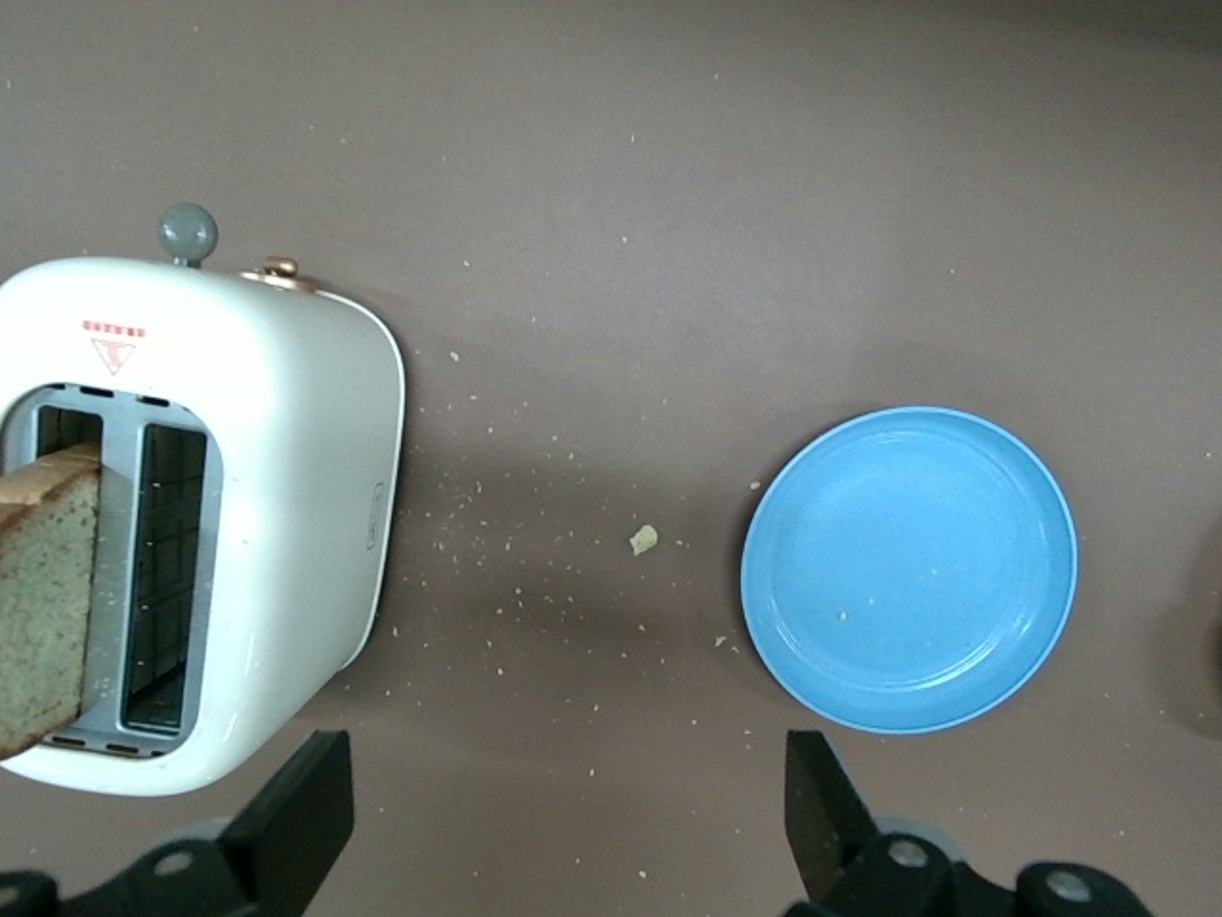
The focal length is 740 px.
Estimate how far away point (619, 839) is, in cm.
48.3
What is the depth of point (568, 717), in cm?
47.2
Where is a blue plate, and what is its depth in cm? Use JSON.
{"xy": [909, 568], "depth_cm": 45.3}
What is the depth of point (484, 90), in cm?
42.2
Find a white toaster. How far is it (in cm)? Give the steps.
Position in the image: (268, 497)
Edges: (203, 272), (203, 786)
Size in the image = 786 − 272 = 514 px
True size ≈ 21.1 cm
Depth = focal length × true size ÷ size in the image = 740 × 21.1 ÷ 514 = 30.4 cm
